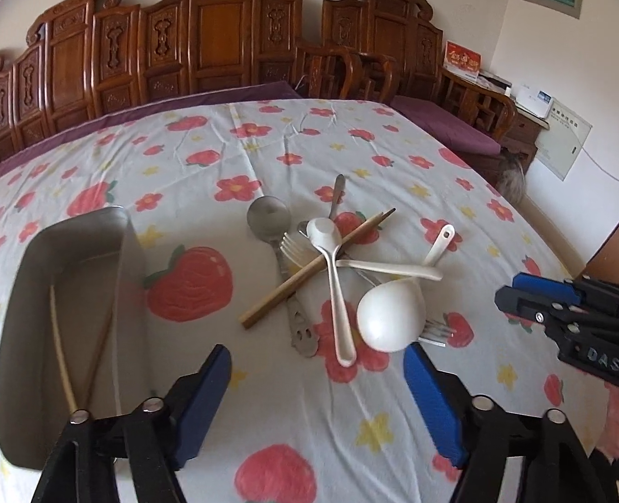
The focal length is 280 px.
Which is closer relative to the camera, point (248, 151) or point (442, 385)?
point (442, 385)

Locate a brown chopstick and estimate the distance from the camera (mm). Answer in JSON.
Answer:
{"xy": [314, 268], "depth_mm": 237}

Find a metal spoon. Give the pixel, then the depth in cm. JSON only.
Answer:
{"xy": [267, 216], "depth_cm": 26.3}

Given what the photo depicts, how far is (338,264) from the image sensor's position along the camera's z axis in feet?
0.796

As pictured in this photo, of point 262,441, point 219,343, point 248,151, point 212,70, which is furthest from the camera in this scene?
point 212,70

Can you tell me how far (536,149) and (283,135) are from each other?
1.685 metres

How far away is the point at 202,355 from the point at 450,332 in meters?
0.199

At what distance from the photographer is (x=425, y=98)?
1282mm

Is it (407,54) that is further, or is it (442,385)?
(407,54)

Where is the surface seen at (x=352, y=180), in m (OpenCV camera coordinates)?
(0.054, -0.091, 0.352)

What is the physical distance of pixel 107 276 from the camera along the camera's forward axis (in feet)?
0.689

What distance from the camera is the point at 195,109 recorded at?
0.513 meters

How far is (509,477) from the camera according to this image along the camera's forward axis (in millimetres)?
119

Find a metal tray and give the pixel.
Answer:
[77,320]

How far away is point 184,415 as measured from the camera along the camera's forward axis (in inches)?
2.54

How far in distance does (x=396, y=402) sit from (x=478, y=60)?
1886 millimetres

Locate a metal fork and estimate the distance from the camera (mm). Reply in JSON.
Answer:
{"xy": [294, 249], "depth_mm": 257}

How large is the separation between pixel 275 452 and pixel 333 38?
142.1 centimetres

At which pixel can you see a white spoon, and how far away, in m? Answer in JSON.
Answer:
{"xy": [335, 284], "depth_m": 0.224}

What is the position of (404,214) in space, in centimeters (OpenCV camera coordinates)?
(11.1, -4.5, 31.6)

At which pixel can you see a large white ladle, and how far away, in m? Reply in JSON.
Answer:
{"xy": [391, 317], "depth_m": 0.192}

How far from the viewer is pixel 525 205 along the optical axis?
1394mm

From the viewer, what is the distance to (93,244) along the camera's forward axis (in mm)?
213
